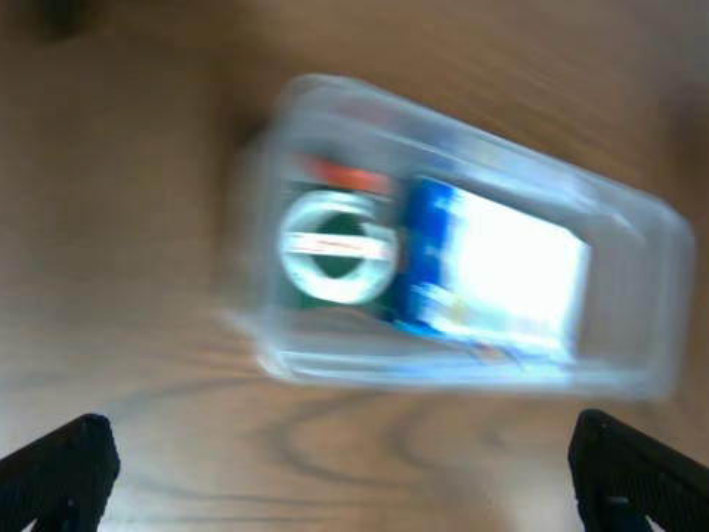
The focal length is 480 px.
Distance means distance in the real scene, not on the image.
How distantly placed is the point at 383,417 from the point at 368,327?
0.07 m

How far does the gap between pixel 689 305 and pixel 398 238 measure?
40.2cm

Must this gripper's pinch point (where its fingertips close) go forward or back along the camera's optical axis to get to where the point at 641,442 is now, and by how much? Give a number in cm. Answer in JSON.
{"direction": "back", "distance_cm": 1.7}

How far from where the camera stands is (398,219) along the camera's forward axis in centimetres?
33.3

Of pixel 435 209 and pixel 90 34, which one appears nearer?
pixel 90 34

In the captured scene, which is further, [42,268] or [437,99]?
[437,99]

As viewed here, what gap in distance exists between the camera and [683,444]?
550 mm

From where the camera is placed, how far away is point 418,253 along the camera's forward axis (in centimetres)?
32.5

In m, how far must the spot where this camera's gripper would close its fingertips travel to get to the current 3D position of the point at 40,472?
0.05

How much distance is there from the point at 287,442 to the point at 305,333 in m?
0.07

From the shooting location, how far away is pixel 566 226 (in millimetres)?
427

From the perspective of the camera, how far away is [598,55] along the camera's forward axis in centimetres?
44.1

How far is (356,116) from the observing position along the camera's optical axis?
31.5 cm

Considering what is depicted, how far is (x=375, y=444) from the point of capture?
1.100 ft

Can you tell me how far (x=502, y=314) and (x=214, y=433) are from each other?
0.21 meters

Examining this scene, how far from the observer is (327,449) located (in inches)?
12.42

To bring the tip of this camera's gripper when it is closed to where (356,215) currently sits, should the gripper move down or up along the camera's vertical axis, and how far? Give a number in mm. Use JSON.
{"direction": "up", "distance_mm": 59}

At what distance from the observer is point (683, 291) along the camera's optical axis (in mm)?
534

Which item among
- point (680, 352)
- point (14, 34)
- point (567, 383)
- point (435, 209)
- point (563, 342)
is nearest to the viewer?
point (14, 34)

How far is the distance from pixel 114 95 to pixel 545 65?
0.34 meters

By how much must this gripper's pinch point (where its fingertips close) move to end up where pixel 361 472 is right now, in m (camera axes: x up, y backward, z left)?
(-0.108, -0.235, -0.010)

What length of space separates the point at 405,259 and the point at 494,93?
0.513ft

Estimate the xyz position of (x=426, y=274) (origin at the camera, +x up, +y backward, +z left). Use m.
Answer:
(-0.005, -0.322, -0.047)

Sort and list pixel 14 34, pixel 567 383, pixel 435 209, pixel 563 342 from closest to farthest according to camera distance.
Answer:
1. pixel 14 34
2. pixel 435 209
3. pixel 563 342
4. pixel 567 383

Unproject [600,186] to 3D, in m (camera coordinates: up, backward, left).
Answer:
(0.072, -0.448, -0.224)

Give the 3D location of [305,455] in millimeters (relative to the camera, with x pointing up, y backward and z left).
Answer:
(-122, -307, 32)

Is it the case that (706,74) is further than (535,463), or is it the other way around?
(706,74)
